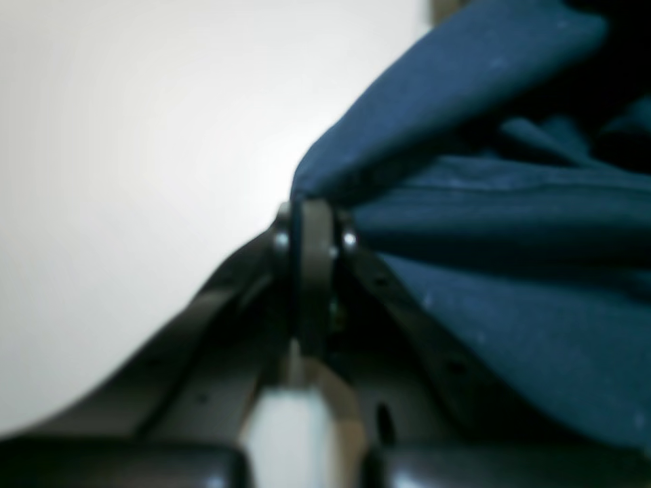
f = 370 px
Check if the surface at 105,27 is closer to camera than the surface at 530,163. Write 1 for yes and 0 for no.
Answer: 0
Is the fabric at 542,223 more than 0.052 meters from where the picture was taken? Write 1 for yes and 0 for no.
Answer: 1
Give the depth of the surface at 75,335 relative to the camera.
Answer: 0.120 meters
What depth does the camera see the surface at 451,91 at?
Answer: 0.132 meters
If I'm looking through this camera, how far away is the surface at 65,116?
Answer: 0.153 meters
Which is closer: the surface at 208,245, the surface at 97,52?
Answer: the surface at 208,245
